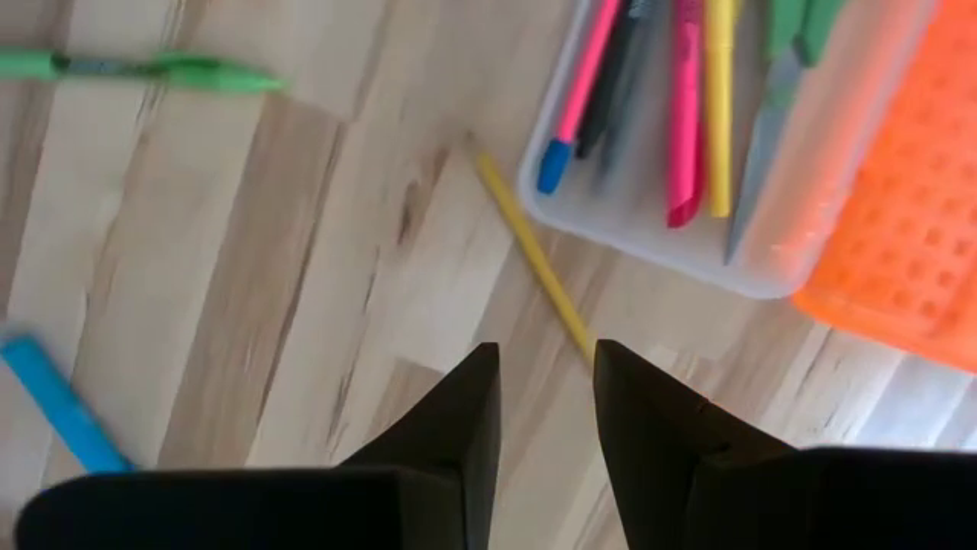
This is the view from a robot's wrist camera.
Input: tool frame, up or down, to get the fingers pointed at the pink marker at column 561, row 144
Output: Up.
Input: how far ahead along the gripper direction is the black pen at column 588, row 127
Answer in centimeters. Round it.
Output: Roughly 14 centimeters.
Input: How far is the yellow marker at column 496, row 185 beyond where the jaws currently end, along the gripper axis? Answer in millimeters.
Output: Roughly 145 millimeters.
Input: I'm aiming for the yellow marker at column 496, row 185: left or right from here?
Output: Left.
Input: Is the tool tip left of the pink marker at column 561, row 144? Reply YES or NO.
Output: YES.
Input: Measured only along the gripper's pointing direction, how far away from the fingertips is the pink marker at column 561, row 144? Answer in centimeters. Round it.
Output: Roughly 14 centimeters.
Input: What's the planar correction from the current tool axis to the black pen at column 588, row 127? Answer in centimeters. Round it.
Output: Right 3 centimeters / up 4 centimeters.
